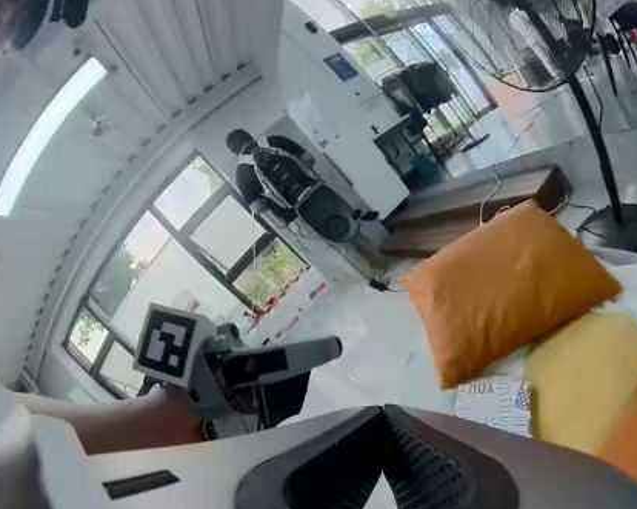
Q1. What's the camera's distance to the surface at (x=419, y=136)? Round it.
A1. It's 305 cm away.

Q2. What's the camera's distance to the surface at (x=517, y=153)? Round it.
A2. It's 115 cm away.

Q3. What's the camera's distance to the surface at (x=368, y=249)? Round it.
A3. It's 209 cm away.

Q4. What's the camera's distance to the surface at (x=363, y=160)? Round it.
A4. It's 259 cm away.

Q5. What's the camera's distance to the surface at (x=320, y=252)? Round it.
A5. It's 261 cm away.

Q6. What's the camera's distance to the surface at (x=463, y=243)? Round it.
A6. It's 59 cm away.

